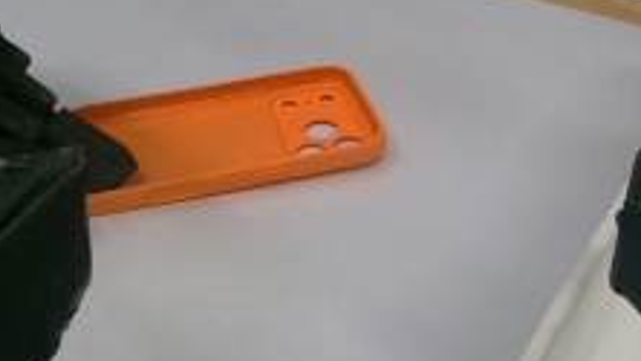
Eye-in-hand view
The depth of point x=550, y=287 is 239 mm.
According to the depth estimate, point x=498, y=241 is 257 mm from the camera.
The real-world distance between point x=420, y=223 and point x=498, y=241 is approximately 31 mm.
